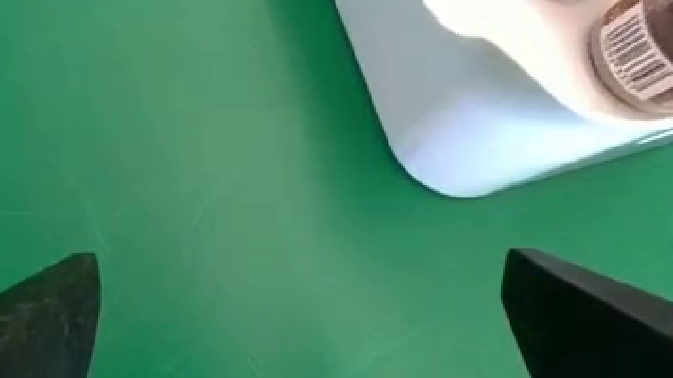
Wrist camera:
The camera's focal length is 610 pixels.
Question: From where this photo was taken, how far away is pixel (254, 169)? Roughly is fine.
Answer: 19 cm.

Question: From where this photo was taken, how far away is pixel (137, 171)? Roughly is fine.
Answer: 18 cm.

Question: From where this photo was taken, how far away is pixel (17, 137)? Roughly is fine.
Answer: 17 cm.

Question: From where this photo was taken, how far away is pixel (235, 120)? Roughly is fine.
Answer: 19 cm.

